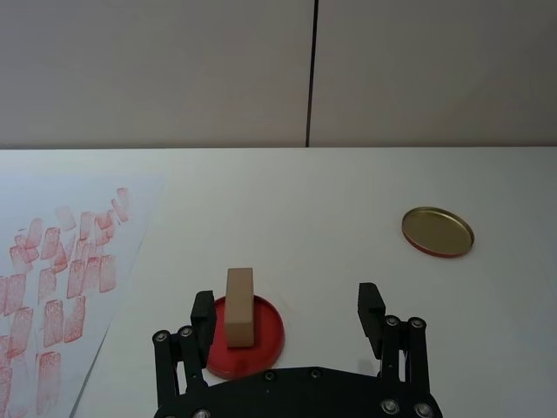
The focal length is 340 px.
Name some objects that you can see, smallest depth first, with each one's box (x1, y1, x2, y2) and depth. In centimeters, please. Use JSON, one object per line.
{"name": "wooden block", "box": [225, 268, 254, 347], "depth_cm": 22.3}
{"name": "red ink pad", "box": [207, 296, 285, 380], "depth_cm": 23.0}
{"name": "white paper sheet", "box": [0, 174, 163, 418], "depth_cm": 31.2}
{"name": "gold jar lid", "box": [402, 206, 474, 258], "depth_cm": 32.2}

